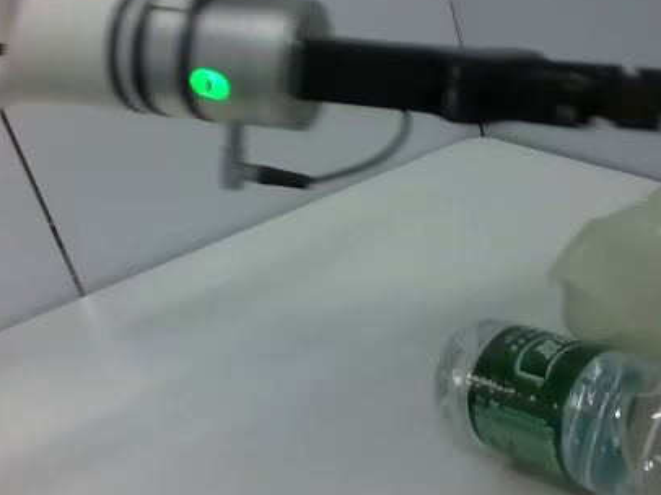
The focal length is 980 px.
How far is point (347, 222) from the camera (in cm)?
83.7
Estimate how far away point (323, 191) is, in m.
0.916
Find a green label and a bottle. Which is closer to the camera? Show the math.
Green label: at (525, 372), depth ≈ 42.6 cm
Bottle: at (637, 432), depth ≈ 38.3 cm
Comparison: 38.3 < 42.6
Closer to the camera: bottle
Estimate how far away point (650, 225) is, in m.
0.550
